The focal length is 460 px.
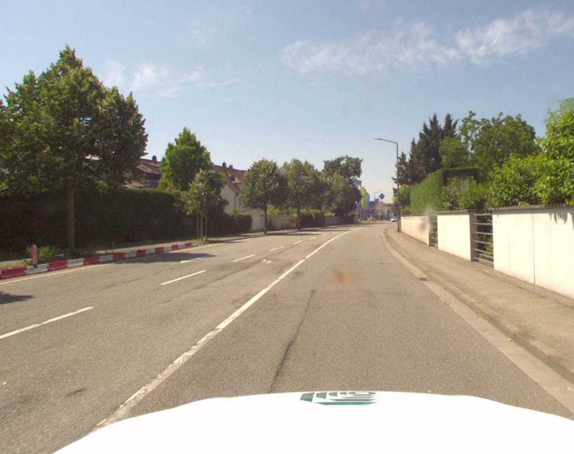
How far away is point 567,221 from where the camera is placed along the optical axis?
290 inches

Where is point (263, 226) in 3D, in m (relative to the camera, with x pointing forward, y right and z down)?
(55.12, -2.50, -0.07)

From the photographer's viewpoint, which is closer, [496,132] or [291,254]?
[291,254]

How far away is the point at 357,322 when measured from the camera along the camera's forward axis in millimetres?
6915

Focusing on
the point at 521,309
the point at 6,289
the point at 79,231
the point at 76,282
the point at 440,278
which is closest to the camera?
the point at 521,309

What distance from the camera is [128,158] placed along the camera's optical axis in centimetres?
2139

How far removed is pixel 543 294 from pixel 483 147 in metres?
44.8

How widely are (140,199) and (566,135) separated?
1172 inches

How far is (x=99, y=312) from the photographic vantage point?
8.22 m

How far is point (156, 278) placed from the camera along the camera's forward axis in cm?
1283

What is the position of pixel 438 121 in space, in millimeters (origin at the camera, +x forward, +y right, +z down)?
(60375, 20544, -13955)

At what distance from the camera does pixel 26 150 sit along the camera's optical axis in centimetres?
2020

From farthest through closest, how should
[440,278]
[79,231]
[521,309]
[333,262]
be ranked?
[79,231] > [333,262] > [440,278] > [521,309]

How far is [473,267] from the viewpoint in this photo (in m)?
12.0

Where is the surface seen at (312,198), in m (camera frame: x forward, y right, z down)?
(58.56, 3.54, -3.64)

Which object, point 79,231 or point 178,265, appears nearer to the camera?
point 178,265

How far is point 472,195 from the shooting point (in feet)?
49.3

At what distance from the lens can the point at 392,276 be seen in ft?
38.4

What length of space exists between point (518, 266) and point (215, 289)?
21.9 ft

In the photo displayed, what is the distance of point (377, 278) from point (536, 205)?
417cm

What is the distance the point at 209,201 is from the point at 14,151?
14922mm

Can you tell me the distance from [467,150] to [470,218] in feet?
133

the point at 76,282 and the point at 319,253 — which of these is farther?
the point at 319,253
